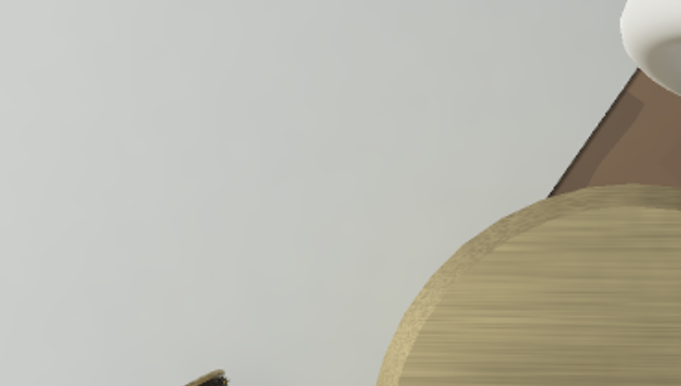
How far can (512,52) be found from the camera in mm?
267

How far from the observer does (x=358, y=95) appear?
27.2 centimetres

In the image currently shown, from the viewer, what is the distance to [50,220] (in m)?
0.281

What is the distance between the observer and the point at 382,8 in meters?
0.273

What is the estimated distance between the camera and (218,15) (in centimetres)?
27.9

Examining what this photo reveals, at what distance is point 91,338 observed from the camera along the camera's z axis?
277mm

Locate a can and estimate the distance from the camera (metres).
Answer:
(663, 370), 0.222 metres

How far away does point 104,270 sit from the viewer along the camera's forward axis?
27.8 cm
